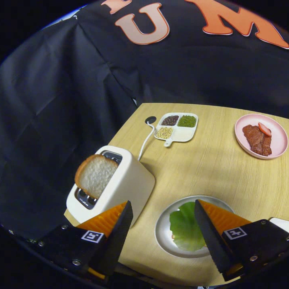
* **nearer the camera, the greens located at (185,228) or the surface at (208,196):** The greens located at (185,228).
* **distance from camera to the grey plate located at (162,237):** 24 centimeters.
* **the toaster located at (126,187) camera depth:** 25 centimeters.
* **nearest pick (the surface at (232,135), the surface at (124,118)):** The surface at (232,135).
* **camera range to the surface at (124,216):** 11 centimeters.
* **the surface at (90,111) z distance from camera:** 87 centimeters.
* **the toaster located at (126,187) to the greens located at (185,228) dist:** 17 centimeters.
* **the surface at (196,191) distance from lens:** 31 centimeters.
